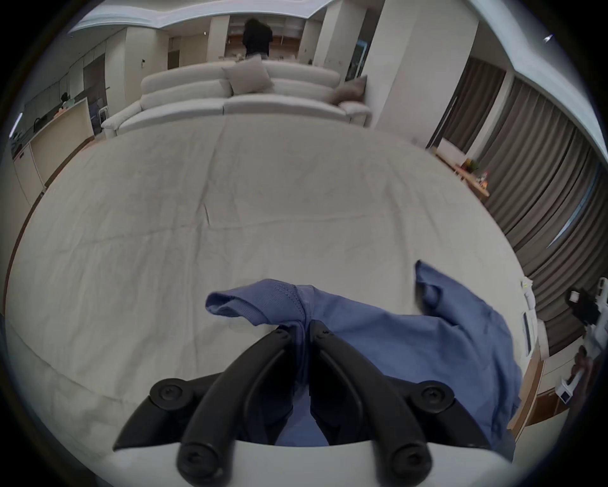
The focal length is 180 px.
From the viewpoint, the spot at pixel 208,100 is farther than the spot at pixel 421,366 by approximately 105.5 centimeters.
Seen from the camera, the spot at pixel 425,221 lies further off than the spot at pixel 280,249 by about 10.8 centimeters.
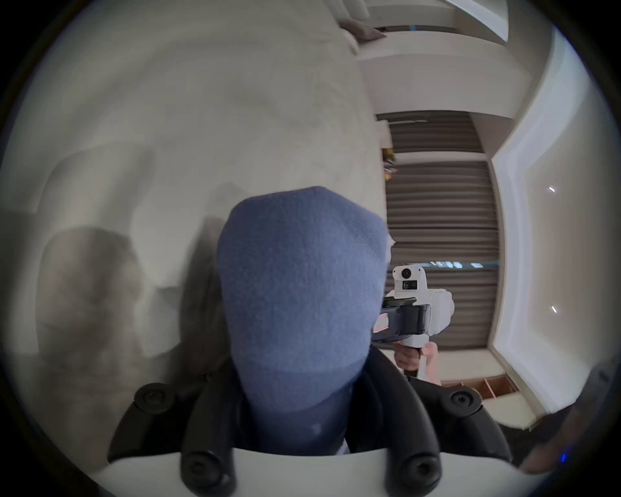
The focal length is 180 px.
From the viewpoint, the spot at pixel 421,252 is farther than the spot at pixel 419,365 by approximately 231.3 centimeters.
